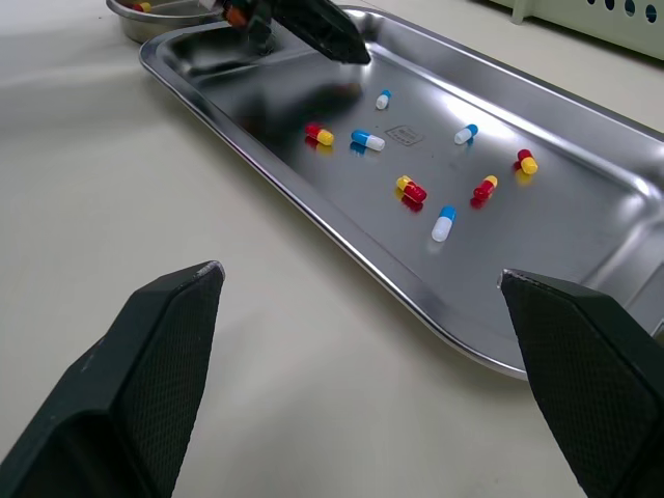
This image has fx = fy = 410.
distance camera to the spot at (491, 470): 0.120 meters
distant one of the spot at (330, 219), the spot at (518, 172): The spot at (518, 172)
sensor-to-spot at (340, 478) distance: 0.115 meters
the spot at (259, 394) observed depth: 0.131 meters
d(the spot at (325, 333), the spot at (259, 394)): 0.032 meters
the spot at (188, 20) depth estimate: 0.297 meters
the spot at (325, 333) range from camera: 0.149 meters
